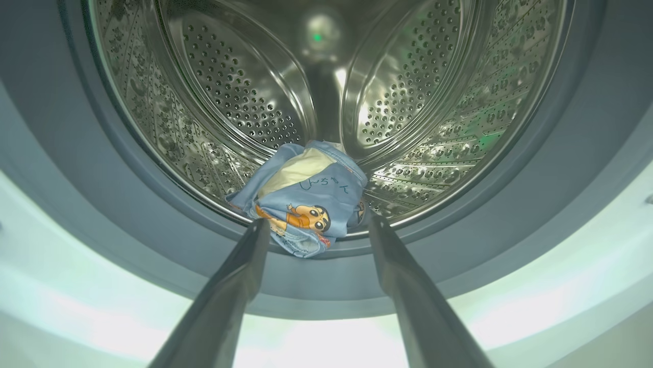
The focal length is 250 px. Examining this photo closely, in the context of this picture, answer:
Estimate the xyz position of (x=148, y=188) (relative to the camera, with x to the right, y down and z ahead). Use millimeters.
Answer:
(-117, 7, 166)

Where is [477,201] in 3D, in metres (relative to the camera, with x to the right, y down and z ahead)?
(0.123, 0.019, 0.201)

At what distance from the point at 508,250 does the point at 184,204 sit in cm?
23.3

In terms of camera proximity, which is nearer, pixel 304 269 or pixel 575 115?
pixel 575 115

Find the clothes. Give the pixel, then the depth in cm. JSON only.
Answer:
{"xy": [301, 197], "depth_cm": 24.3}

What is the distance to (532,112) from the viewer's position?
0.175 metres

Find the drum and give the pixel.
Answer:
[229, 91]

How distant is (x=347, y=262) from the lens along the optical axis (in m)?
0.223

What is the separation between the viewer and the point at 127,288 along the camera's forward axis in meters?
0.163

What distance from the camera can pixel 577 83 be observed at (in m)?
0.142

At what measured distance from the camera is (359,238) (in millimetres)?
242

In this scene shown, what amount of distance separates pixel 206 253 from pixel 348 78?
333 millimetres

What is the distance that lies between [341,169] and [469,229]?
13.4 centimetres

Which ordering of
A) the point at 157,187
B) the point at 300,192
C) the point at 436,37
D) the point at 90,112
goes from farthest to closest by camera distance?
the point at 436,37
the point at 300,192
the point at 157,187
the point at 90,112

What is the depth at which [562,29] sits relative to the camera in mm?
145

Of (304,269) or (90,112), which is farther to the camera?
(304,269)

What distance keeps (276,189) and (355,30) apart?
0.267 m

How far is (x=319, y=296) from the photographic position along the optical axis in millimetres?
198

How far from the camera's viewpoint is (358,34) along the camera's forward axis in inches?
14.44
